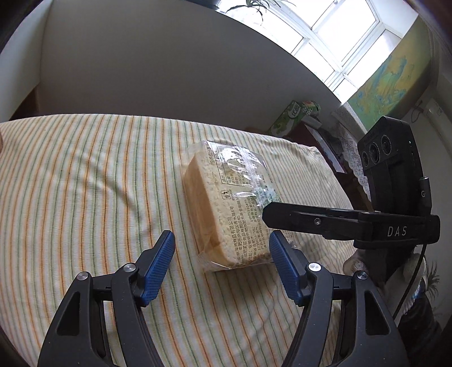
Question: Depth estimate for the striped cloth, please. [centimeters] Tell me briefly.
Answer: Looks like 11.3 centimeters.

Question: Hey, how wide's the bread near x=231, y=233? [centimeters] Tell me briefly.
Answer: 5.6 centimeters

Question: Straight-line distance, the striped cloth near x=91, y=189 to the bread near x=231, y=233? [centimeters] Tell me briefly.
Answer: Roughly 11.7 centimeters.

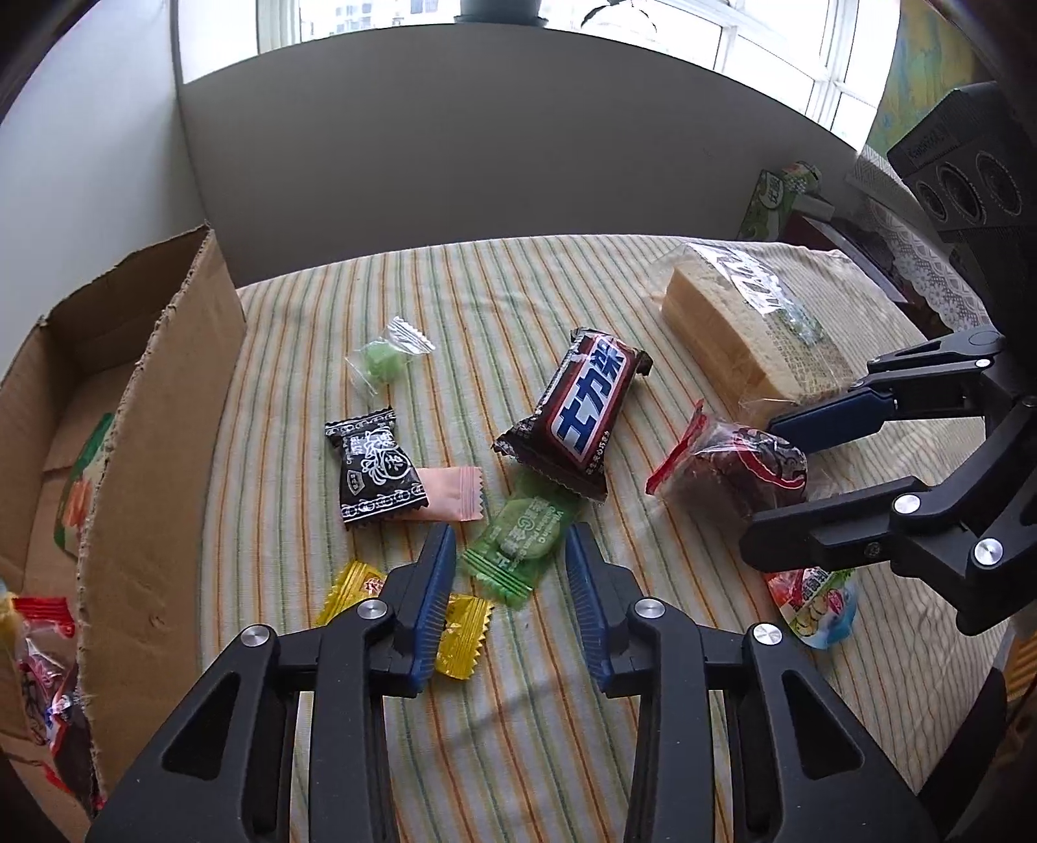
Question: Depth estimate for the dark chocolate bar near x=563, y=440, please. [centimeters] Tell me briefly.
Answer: Looks like 13.2 centimeters.

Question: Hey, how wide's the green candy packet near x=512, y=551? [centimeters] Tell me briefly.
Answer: 2.4 centimeters

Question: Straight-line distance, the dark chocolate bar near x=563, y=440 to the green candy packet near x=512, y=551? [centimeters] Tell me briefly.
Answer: Roughly 4.0 centimeters.

